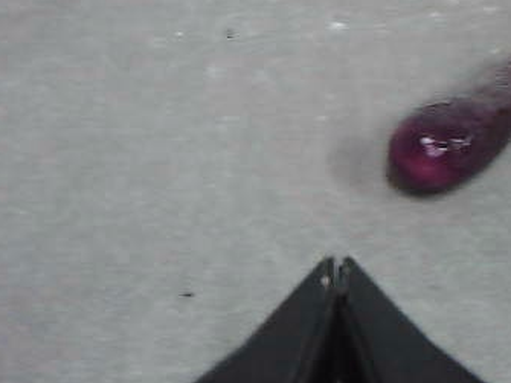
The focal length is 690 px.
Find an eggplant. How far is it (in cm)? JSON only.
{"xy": [449, 139], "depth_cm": 31.4}
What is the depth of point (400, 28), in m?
0.481
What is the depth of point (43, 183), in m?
0.334
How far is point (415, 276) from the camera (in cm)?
28.8
